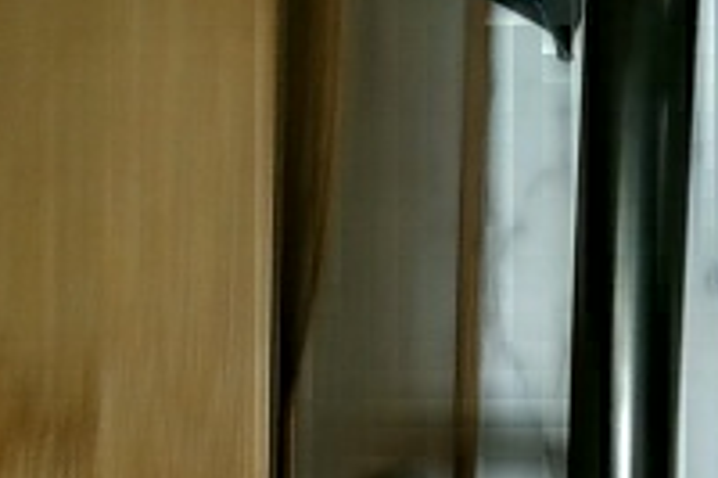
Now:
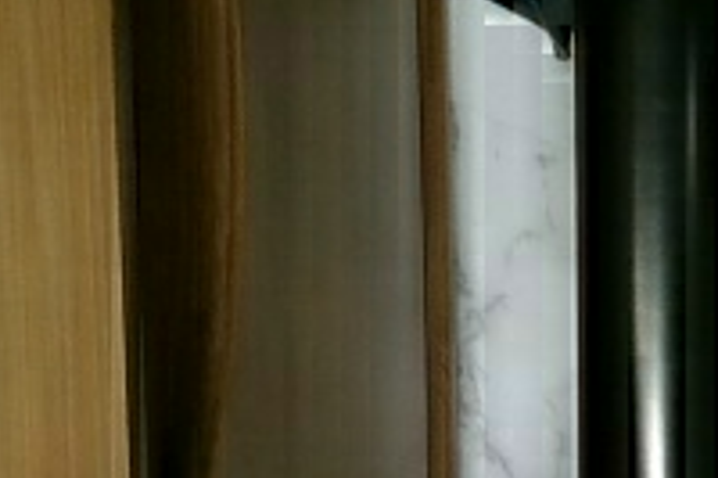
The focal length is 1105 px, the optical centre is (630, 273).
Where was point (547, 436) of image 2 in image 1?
[553, 341]
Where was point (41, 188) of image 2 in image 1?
[221, 89]
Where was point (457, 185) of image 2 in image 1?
[490, 132]
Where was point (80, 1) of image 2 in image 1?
out of view
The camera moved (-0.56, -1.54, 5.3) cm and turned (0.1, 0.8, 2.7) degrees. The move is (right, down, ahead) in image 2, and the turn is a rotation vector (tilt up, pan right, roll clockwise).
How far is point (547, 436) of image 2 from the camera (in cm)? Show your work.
In image 1: (553, 341)
Lens distortion: small
Corrected for the turn = (553, 341) rotated by (-0.1, -0.8, -2.7) degrees = (541, 347)
Shift in y = 347 - 436 = -89 px
Pixels from centre = 347 - 273 = 74 px
Depth = (focal length * move down - pixels from centre * move ahead) / shift = (1105 * (-1.54) - 74 * 5.3) / (-89) = (-1701.7 - 392.2) / (-89) = -2093.9 / (-89) = 23.5 cm
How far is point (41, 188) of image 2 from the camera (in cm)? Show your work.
In image 1: (221, 89)
Lens distortion: small
Corrected for the turn = (221, 89) rotated by (-0.1, -0.8, -2.7) degrees = (195, 110)
Shift in x = 195 - 41 = 154 px
Pixels from centre = 195 - 630 = -435 px
Depth = (focal length * move right - pixels from centre * move ahead) / shift = (1105 * (-0.56) - (-435) * 5.3) / 154 = (-618.8 - (-2305.5)) / 154 = 1686.7 / 154 = 11.0 cm
